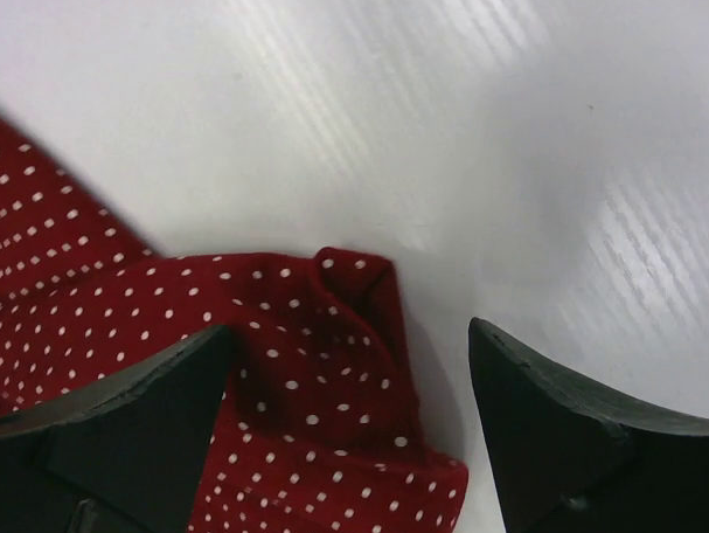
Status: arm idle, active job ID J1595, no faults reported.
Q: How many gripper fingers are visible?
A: Two gripper fingers.
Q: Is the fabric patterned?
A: Yes, the fabric has a pattern on it.
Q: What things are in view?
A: Dotted red cloth, white surface, two dark gripper fingers.
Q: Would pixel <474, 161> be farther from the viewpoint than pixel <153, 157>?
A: no
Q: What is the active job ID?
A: The active job ID is J1595.
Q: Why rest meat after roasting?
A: Resting lets the juices settle so the meat stays moist when cut.
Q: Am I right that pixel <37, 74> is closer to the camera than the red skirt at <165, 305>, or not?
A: no
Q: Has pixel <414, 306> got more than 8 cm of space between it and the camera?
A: yes
